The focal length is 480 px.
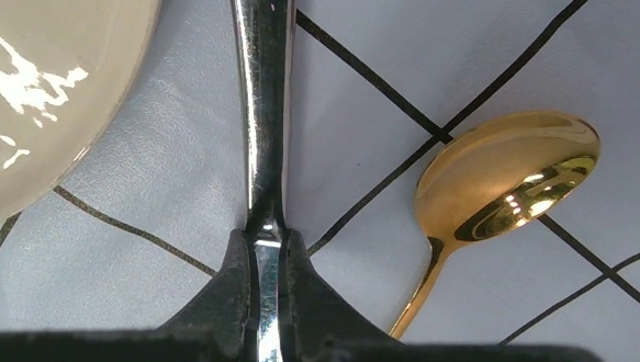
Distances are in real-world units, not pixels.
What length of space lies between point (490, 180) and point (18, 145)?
12.6 cm

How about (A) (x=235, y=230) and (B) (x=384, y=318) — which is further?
(B) (x=384, y=318)

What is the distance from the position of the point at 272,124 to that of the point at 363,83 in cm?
2.6

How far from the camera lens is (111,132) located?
0.129 meters

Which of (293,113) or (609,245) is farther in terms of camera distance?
(609,245)

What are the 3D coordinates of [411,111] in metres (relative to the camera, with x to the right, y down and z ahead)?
(0.024, -0.019, 0.130)

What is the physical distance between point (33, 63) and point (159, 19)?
3.3cm

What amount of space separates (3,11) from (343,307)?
102 mm

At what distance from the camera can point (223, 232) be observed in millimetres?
149

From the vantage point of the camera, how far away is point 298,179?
0.459 ft

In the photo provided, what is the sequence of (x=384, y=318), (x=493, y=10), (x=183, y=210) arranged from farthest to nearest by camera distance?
(x=384, y=318)
(x=183, y=210)
(x=493, y=10)

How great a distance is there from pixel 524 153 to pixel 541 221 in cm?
4.1

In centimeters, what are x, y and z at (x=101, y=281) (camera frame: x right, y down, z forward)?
(-7.6, 3.5, 15.7)

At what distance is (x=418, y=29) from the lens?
119 millimetres

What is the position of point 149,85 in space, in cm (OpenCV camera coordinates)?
(-4.5, -2.6, 12.2)

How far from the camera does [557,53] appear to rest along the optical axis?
12.4cm

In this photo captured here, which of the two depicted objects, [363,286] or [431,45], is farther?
[363,286]

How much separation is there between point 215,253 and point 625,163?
0.125 metres

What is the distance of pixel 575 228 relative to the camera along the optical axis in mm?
154

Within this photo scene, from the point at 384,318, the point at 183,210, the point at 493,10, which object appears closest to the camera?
the point at 493,10

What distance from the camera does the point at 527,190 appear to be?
0.413 feet

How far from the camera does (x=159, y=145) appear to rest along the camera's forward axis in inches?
5.15

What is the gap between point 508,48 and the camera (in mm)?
123
